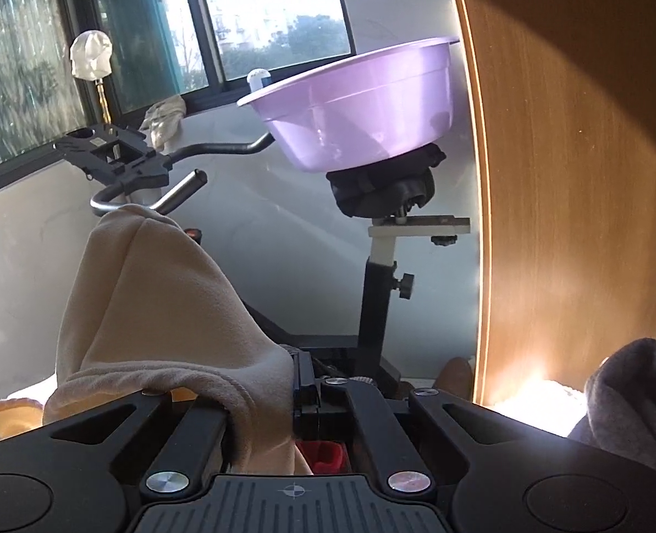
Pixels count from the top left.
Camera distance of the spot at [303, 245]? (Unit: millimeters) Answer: Depth: 1232 millimeters.
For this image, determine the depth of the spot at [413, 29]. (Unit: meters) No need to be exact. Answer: Roughly 0.84 meters.
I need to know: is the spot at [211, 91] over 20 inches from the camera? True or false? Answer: true
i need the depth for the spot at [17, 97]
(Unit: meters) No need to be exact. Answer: Depth: 1.02 meters.
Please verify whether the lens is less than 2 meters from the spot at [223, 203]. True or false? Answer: true
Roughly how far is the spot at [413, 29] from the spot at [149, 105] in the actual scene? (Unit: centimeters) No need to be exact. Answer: About 98 centimeters, straight-line.
